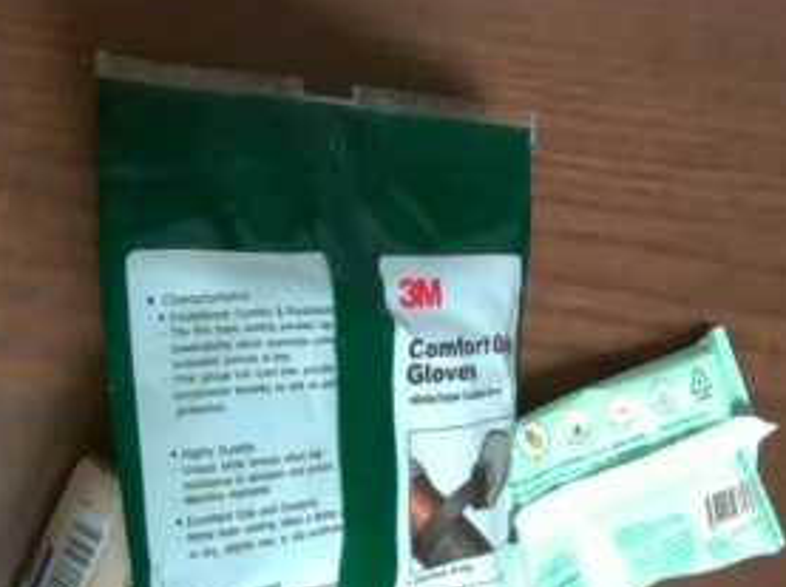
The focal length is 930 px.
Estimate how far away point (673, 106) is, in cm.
35.1
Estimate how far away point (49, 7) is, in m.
0.289
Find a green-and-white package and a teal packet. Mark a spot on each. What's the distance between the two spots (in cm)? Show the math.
Green-and-white package: at (310, 216), depth ~ 23.5 cm
Teal packet: at (645, 509), depth ~ 31.5 cm
Difference across the image ~ 14.3 cm
Depth difference = 31.5 - 23.5 = 8.0 cm
Total distance = sqrt(difference across the image**2 + depth difference**2) = sqrt(14.3**2 + 8.0**2) = 16.4 cm
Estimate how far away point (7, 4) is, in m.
0.286
